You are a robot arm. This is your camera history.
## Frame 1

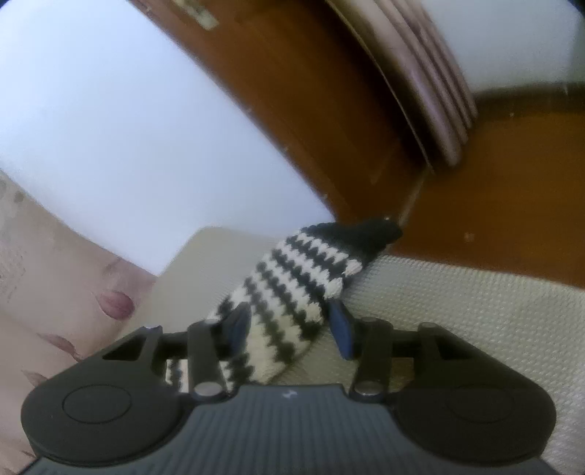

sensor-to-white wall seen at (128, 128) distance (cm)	43
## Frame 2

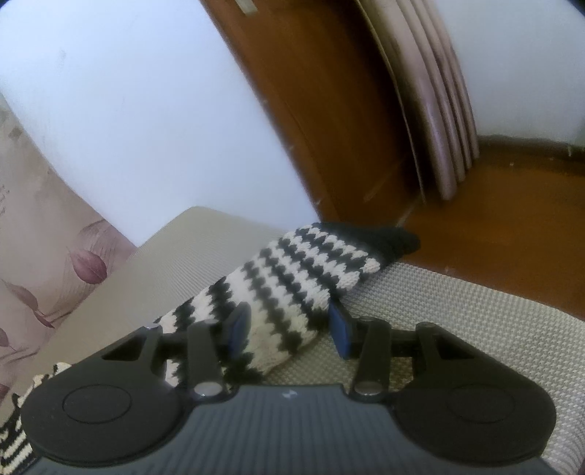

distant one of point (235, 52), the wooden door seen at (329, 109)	wooden door seen at (329, 109)
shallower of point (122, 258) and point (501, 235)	point (122, 258)
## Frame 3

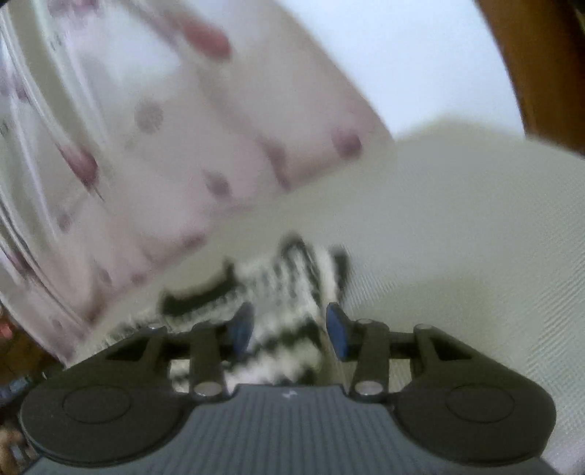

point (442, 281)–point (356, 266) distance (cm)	9
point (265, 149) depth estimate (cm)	55
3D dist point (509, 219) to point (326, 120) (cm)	44
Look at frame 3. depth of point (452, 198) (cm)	24
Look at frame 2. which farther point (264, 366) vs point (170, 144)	point (170, 144)
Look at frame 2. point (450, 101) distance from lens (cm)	70
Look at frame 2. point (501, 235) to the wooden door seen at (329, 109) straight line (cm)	62
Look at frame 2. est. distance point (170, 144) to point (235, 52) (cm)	25
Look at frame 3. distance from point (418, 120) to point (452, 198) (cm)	34
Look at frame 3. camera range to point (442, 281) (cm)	18
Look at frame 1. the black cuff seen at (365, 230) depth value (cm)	20
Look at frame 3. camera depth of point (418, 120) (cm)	48
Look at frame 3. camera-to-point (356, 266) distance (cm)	25
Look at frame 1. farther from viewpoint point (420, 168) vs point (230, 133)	point (420, 168)
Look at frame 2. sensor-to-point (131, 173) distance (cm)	42
